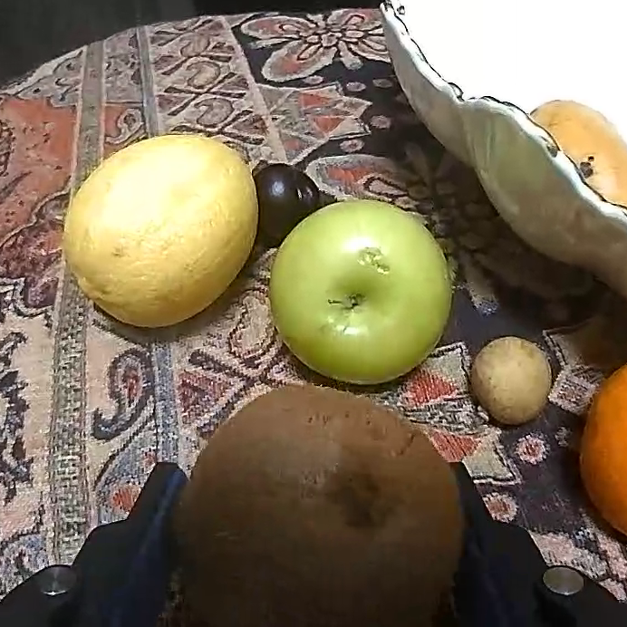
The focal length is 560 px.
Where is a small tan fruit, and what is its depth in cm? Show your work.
Position in the image: (509, 377)
Edge pixels: (511, 336), (511, 426)
Size in the image = 426 - 336 = 90 px
Physical size ≈ 2.4 cm
Depth = focal length · physical size / size in the image = 560 · 2.4 / 90 = 14.9 cm
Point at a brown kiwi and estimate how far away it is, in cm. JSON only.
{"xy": [319, 514], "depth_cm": 7.7}
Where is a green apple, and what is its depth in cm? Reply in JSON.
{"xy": [360, 287], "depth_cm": 13.2}
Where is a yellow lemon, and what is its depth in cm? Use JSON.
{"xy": [159, 227], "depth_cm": 13.9}
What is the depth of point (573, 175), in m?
0.110
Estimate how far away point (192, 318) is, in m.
0.174
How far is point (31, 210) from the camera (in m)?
0.212
